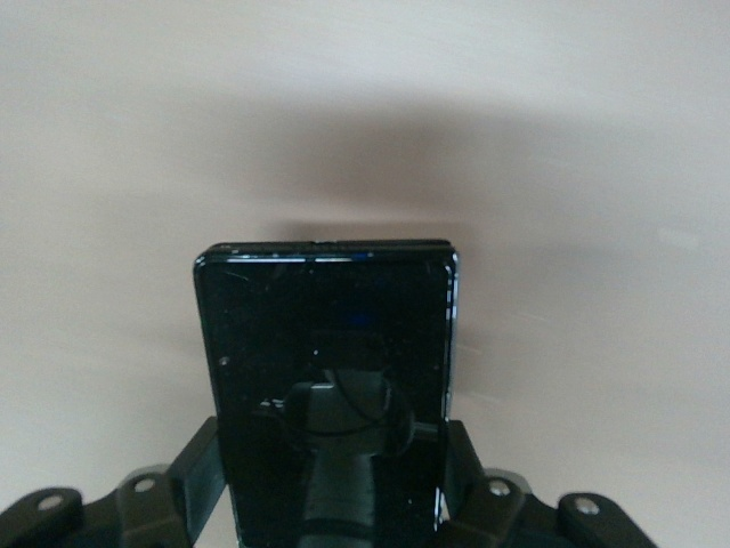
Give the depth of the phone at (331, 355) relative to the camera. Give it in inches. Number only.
4.8
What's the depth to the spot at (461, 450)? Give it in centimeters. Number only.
12.9
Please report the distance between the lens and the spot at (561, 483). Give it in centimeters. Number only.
21.0
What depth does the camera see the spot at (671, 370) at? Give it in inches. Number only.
7.2
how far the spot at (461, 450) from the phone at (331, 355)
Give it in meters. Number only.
0.048
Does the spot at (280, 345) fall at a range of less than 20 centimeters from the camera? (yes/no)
yes
